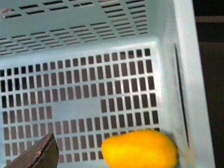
jaw alignment to the mango @ column 139, row 152 (m; count right and down as positive): -0.011, 0.206
the mango @ column 139, row 152 z distance from camera (m): 0.374
